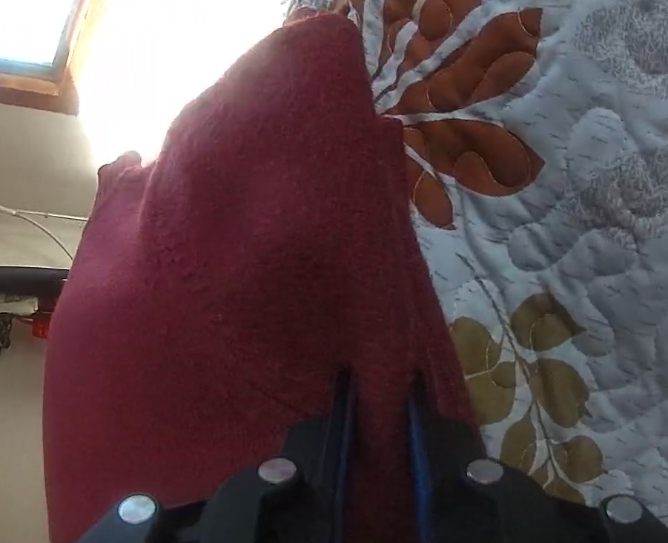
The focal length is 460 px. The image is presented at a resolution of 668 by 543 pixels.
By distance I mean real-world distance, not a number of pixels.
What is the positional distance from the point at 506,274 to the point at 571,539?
0.332 ft

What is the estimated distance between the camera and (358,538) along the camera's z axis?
0.097 meters

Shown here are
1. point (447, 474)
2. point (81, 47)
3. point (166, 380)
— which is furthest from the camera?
point (81, 47)

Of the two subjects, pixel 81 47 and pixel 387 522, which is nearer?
pixel 387 522

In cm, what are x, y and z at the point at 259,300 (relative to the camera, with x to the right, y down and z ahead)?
(-2.0, 0.8, 12.0)

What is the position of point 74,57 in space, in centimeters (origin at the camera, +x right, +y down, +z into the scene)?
(-122.6, -97.6, 169.5)

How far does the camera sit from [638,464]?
124mm

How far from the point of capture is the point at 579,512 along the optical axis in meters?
0.064

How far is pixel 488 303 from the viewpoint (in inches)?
5.87

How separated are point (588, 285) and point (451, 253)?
0.159ft

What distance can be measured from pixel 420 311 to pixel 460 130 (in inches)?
2.92

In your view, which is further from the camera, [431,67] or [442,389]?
[431,67]

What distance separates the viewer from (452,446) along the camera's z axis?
0.083 m

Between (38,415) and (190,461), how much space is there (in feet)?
8.849

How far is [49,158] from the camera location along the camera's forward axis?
7.373 feet

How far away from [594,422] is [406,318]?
86 millimetres

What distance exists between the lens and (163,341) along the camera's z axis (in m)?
0.141

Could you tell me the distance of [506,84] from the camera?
0.447ft

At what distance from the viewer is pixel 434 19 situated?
0.152m

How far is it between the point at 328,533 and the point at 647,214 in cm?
12.2

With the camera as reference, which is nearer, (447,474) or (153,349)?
(447,474)

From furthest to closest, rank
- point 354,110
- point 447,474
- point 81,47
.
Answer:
point 81,47 → point 354,110 → point 447,474

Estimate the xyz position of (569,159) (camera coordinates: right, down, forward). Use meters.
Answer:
(0.073, -0.036, 0.127)
